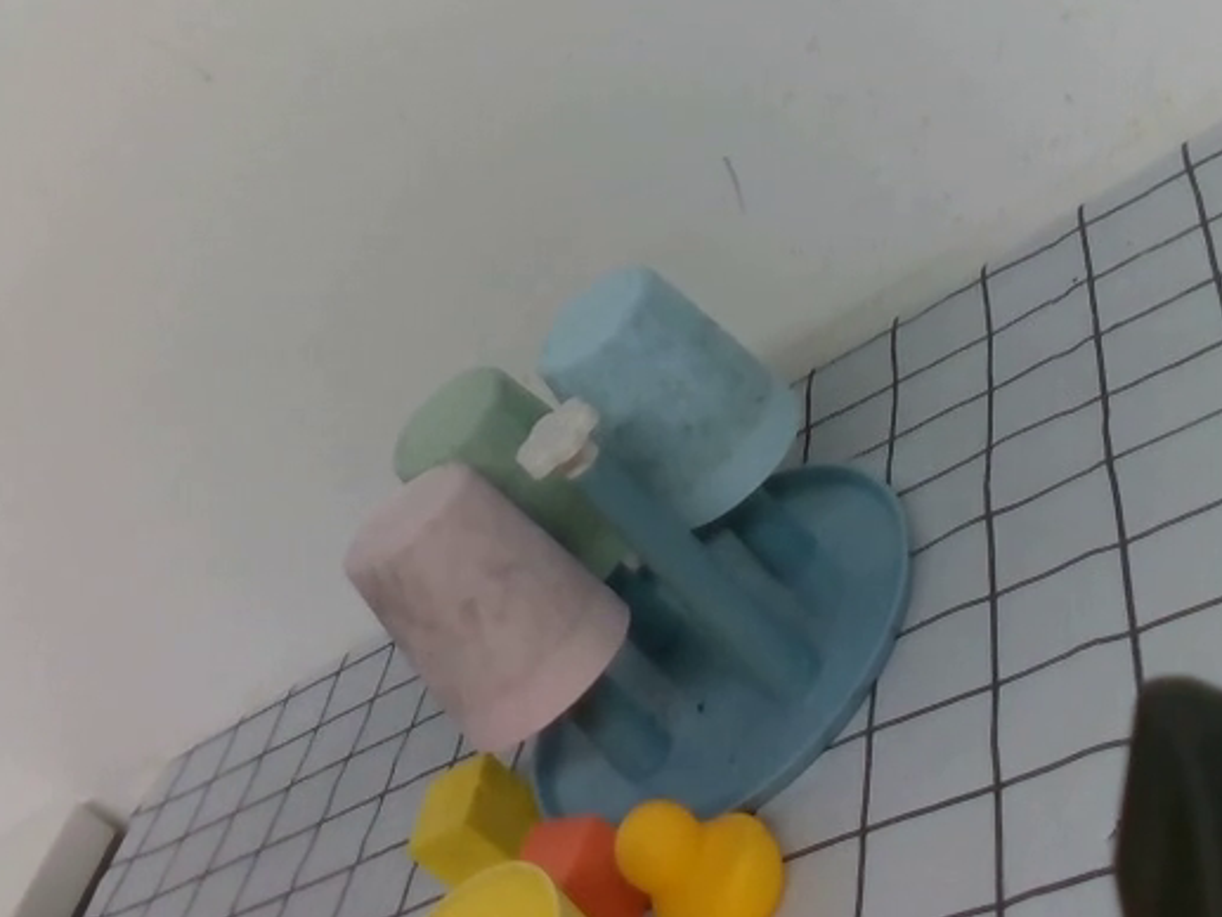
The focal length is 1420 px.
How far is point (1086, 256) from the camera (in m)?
0.54
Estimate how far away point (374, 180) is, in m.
0.59
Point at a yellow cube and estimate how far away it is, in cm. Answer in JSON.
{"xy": [481, 811], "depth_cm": 48.5}
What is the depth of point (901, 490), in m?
0.51
